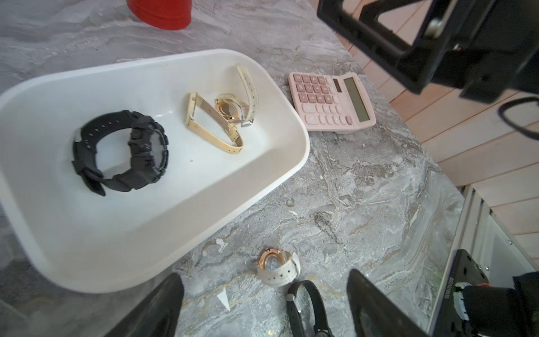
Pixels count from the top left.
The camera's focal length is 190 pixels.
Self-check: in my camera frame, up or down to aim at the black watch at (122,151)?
Up
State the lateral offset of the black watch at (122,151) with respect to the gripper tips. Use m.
Left: 0.148 metres
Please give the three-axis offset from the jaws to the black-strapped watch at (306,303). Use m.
Right: 0.048 metres; down: 0.135 metres; forward: 0.067 metres
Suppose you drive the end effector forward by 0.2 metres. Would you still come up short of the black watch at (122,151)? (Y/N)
N
